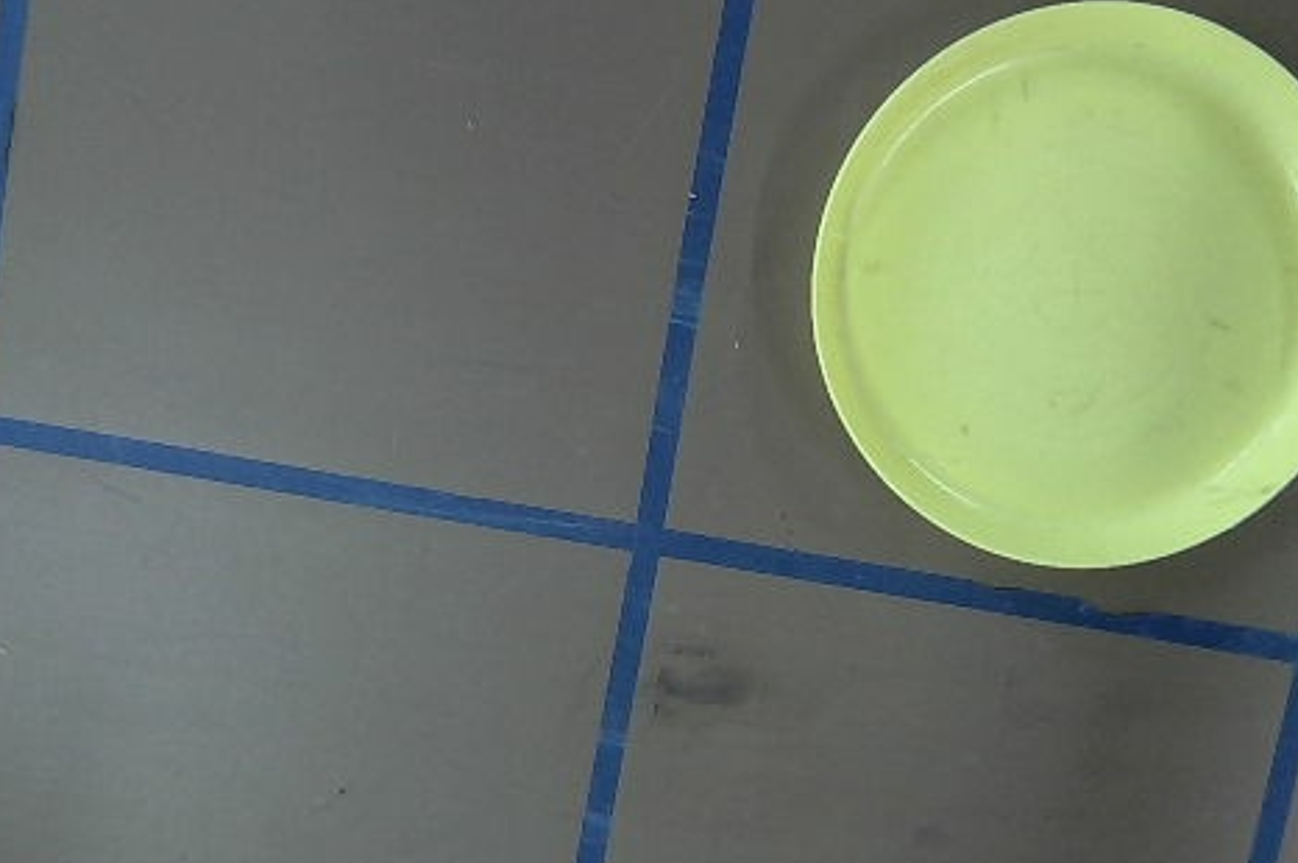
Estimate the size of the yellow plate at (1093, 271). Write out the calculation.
True size ≈ 18.4 cm
Edge pixels: (891, 487), (1297, 81)
Apparent size = √((1297 - 891)² + (487 - 81)²) = 574 px
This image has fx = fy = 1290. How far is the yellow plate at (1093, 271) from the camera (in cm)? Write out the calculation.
Depth = focal length × true size / apparent size = 1290 × 18.4 / 574 = 41.4 cm
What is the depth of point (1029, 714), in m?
0.453
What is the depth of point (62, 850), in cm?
46.4
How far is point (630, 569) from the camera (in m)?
0.449
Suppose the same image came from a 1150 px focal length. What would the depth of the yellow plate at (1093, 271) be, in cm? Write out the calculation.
Depth = focal length × true size / apparent size = 1150 × 18.4 / 574 = 36.9 cm
